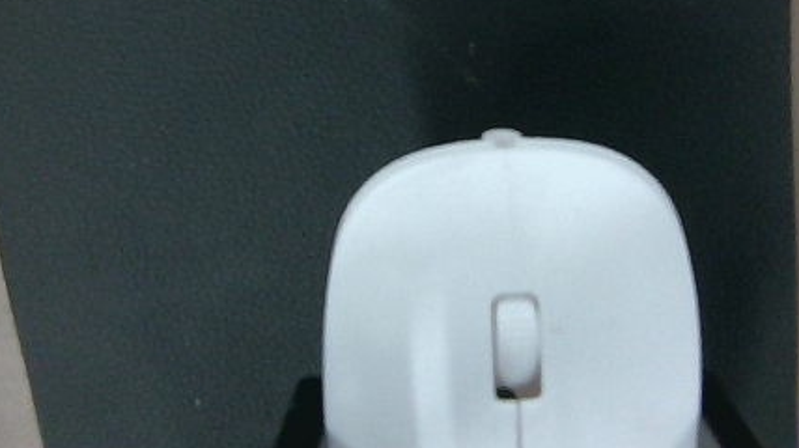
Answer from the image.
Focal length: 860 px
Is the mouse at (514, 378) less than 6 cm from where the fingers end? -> yes
